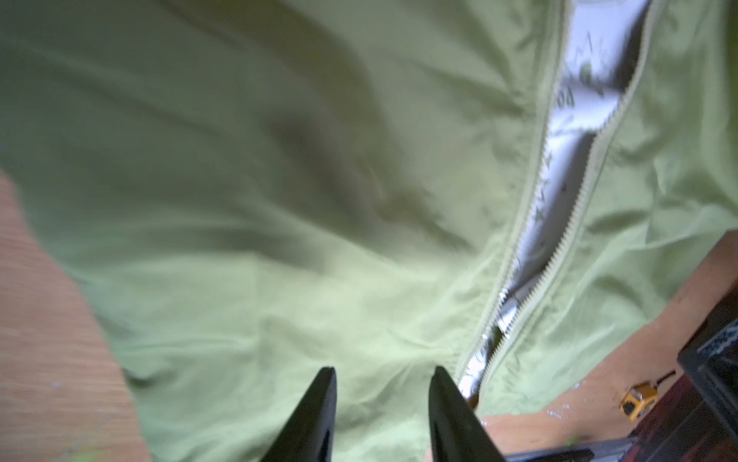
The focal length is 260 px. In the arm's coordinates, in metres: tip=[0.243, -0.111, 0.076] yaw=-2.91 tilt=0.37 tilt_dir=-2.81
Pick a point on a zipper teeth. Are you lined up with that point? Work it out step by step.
Zipper teeth: pixel (600, 143)
Where the gripper would land: (341, 297)
Error right in the picture ≈ 0.160 m
Error up in the picture ≈ 0.068 m
Picture right, in the arm's axes = (cos(yaw), sin(yaw)) = (cos(-2.91), sin(-2.91)) = (-0.973, -0.230)
Picture up, in the arm's axes = (-sin(yaw), cos(yaw)) = (0.230, -0.973)
Move = error right · picture right + error up · picture up = 0.160 · (-0.973, -0.230) + 0.068 · (0.230, -0.973) = (-0.140, -0.103) m
Target = tip + move = (0.243, -0.111) + (-0.140, -0.103) = (0.103, -0.214) m
Distance to move = √((-0.140)² + (-0.103)²) = 0.174 m
Lined up (within 0.02 m)? 0.174 ≥ 0.02, so no
